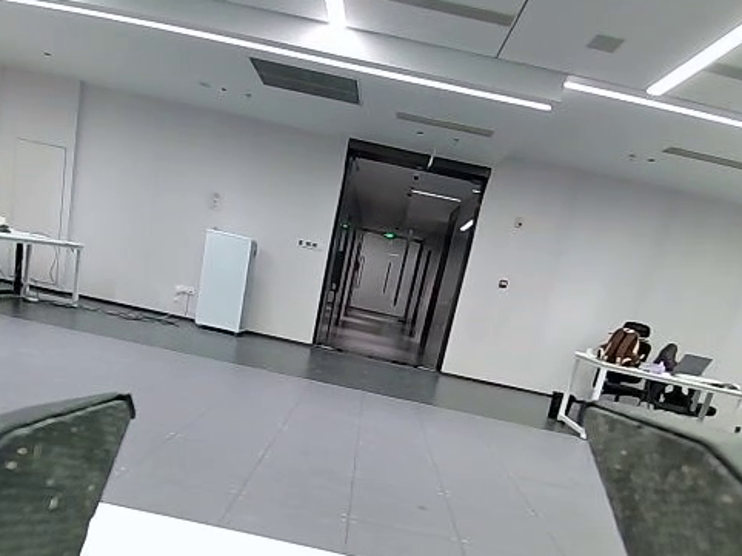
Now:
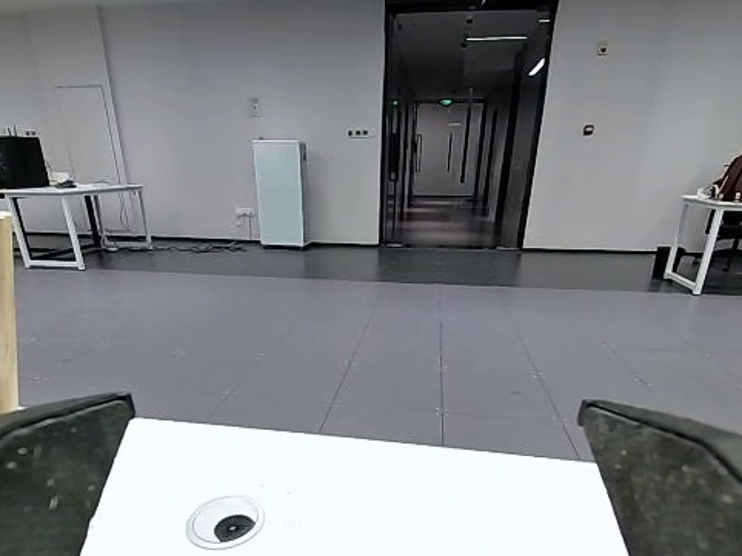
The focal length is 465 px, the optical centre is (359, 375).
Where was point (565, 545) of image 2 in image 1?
out of view
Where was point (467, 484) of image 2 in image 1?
out of view
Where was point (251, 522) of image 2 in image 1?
out of view
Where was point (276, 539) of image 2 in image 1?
out of view
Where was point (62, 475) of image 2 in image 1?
on the gripper
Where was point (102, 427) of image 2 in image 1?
on the gripper
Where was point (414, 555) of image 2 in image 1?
out of view
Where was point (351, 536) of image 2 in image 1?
out of view
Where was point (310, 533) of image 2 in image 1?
out of view
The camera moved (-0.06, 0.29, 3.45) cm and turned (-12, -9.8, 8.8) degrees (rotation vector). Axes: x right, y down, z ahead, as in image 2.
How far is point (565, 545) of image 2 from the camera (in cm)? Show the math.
In image 1: out of view, so can't triangulate
Depth by eye: about 34.3 cm
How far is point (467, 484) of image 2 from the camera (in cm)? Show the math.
In image 1: out of view, so can't triangulate
Depth by eye: about 40.8 cm
